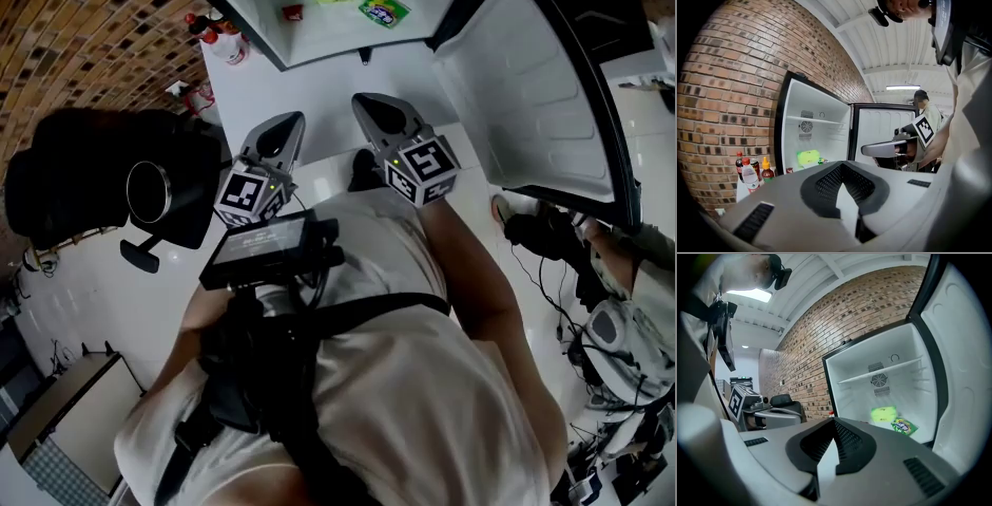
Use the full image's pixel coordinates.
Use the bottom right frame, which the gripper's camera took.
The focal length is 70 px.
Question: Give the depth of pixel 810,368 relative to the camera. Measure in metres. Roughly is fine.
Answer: 0.90 m

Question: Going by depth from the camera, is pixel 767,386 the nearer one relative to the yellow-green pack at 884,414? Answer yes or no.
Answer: no

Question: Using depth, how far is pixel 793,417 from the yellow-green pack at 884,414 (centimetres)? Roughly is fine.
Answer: 38 cm

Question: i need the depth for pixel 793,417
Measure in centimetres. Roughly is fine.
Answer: 13 cm

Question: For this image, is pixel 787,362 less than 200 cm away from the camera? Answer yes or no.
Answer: yes

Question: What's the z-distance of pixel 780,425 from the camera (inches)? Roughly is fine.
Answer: 5 in

